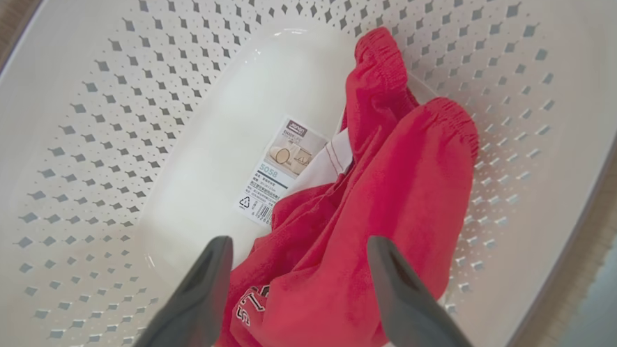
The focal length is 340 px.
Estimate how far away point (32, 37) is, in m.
0.14
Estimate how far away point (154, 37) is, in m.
0.20
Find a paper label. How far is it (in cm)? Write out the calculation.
Location: (280, 166)
Edges: (252, 219), (307, 128)
Size in pixels = sqrt((307 - 252)^2 + (219 - 128)^2) = 106 px
Real size ≈ 8.7 cm
Distance from the camera = focal length * real size / size in pixels = 340 * 8.7 / 106 = 27.9 cm
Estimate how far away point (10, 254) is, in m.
0.18
